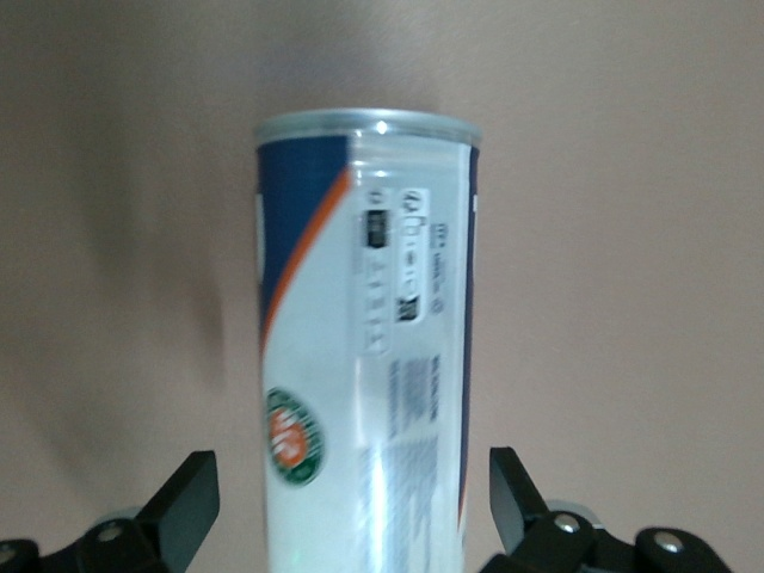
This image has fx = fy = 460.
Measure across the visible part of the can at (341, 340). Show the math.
Actual size ≈ 6.7 cm
Edges: (260, 340), (470, 340)
Size in pixels = 470 - 260 = 210 px
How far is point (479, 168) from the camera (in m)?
0.199
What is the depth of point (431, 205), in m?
0.130
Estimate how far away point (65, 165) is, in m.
0.181
